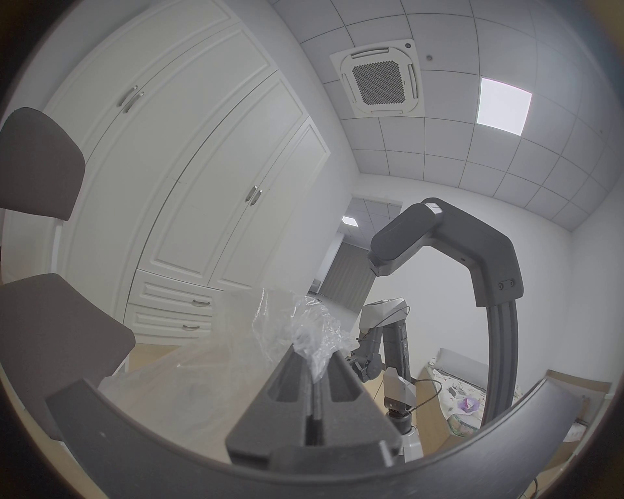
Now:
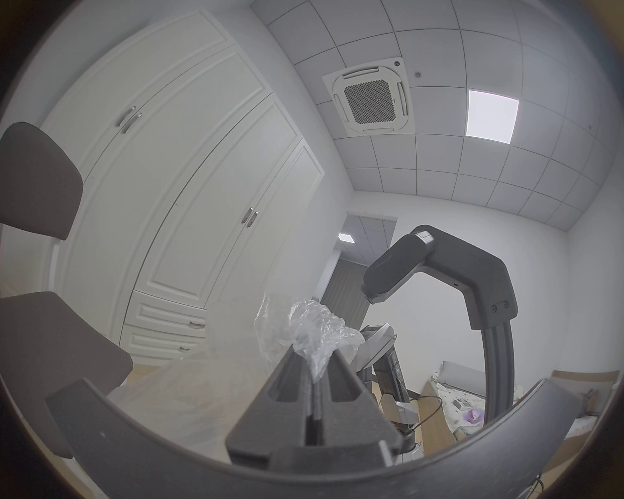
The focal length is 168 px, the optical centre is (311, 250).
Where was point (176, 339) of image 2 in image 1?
[180, 317]
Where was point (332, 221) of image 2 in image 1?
[336, 203]
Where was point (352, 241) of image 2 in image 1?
[356, 224]
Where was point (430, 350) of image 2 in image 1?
[428, 336]
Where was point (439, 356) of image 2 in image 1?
[437, 343]
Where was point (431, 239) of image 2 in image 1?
[439, 211]
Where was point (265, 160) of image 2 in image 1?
[269, 138]
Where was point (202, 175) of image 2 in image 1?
[205, 152]
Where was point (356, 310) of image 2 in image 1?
[357, 294]
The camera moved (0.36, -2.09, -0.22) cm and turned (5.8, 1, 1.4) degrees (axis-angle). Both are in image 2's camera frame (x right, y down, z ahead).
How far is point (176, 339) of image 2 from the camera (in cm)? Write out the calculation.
Same point in image 1: (180, 317)
Lens distortion: too large to triangulate
Depth by eye ≈ 71.5 cm
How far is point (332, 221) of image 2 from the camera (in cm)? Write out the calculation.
Same point in image 1: (336, 203)
Lens distortion: small
Corrected for the turn = (336, 203) rotated by (-5.8, -1, -1.4) degrees = (332, 220)
Disparity in y = 220 - 221 = -1 px, too small to triangulate
Depth by eye ≈ 276.0 cm
